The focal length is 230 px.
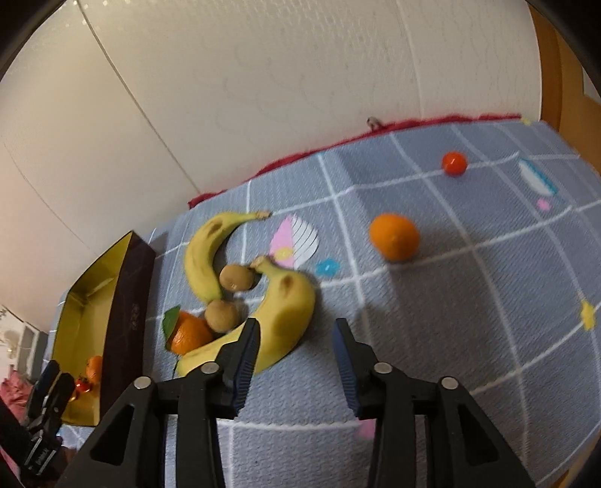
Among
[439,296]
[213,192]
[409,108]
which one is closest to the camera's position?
[439,296]

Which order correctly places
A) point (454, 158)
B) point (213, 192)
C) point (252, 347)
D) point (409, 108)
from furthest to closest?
point (213, 192)
point (409, 108)
point (454, 158)
point (252, 347)

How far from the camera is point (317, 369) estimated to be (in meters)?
0.147

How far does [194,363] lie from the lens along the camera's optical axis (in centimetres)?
14.5

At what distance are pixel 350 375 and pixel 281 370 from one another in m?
0.090

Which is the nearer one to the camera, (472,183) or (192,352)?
(192,352)

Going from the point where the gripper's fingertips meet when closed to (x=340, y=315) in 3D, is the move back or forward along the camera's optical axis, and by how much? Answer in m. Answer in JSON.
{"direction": "forward", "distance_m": 0.034}

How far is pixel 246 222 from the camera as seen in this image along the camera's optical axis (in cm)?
25.7

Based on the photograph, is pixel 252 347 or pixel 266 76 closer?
pixel 252 347

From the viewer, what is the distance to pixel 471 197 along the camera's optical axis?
175 millimetres

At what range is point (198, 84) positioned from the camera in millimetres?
221

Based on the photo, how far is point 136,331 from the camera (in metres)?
0.211

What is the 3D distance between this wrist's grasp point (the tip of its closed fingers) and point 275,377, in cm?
5.5

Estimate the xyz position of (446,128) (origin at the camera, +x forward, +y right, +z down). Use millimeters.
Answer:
(237, 215, -190)

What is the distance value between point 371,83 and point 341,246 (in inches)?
9.70

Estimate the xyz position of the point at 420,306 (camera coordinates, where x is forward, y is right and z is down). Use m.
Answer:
(0.144, 0.088, 0.032)

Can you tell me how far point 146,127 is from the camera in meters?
0.252

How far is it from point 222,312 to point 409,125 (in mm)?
336

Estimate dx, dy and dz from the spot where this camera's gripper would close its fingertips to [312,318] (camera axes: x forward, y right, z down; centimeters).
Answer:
(4.1, 1.2, 0.7)

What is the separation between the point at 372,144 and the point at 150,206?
39.8 centimetres

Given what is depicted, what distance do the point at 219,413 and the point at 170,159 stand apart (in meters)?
0.369

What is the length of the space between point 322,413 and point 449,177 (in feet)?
0.831

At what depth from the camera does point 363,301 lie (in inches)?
6.42

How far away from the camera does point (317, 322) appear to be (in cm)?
16.7

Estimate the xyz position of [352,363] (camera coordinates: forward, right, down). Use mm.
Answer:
(79, 21, 38)

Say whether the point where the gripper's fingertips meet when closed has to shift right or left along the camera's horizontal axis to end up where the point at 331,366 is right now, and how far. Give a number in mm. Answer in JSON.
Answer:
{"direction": "right", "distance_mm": 24}

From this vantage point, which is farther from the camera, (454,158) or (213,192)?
(213,192)
